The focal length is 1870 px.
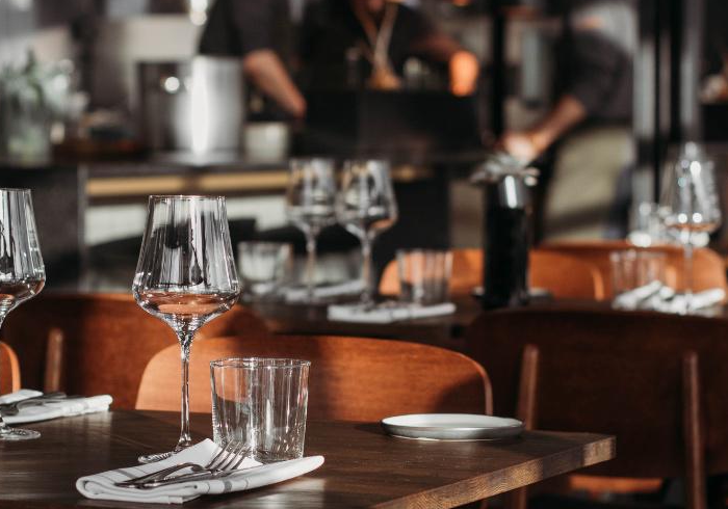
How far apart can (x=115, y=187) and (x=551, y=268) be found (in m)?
1.14

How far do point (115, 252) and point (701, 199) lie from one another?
164 centimetres

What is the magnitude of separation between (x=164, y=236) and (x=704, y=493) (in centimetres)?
119

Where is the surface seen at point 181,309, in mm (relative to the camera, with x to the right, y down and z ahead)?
(-186, 56, 1893)

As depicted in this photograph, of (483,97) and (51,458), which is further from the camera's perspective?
(483,97)

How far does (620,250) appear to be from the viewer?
4.34 meters

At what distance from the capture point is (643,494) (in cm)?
461

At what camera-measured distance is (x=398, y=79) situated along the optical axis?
783 centimetres

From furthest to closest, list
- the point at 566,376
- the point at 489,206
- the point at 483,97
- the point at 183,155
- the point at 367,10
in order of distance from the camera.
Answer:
the point at 483,97
the point at 367,10
the point at 183,155
the point at 489,206
the point at 566,376

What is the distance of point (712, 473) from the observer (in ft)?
9.47

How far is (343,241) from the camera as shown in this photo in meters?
5.59

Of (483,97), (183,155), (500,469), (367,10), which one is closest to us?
(500,469)

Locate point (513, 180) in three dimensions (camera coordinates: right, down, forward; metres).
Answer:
(0.29, -0.15, 3.69)

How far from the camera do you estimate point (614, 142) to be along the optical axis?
27.0 ft

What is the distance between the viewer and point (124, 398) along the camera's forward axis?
9.41ft

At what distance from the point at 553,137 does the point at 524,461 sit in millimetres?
6278

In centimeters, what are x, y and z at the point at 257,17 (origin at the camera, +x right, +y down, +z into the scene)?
(-43, -95, 747)

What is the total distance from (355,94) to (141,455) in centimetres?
451

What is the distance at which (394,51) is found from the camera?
26.0ft

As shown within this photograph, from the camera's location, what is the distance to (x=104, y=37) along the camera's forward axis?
8083mm

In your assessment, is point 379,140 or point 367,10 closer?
point 379,140

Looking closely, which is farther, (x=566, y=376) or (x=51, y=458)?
(x=566, y=376)

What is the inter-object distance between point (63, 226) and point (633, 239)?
161cm
